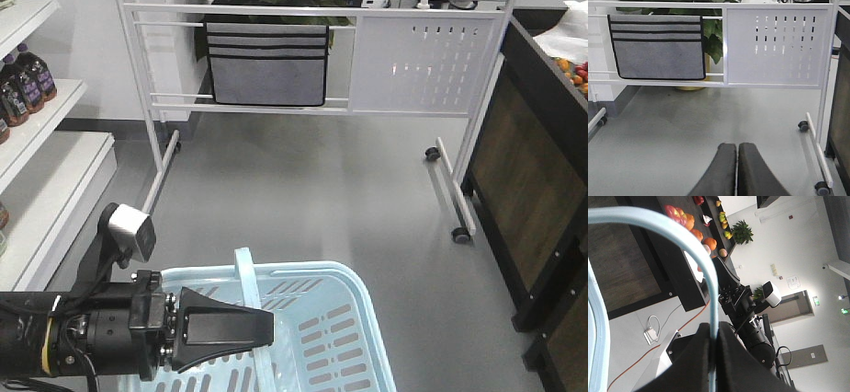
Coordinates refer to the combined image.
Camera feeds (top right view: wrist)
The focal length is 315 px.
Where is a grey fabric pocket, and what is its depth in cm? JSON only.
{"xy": [657, 46], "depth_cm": 137.3}
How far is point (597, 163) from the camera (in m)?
1.57
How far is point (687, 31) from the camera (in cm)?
133.2
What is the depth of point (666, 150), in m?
1.67
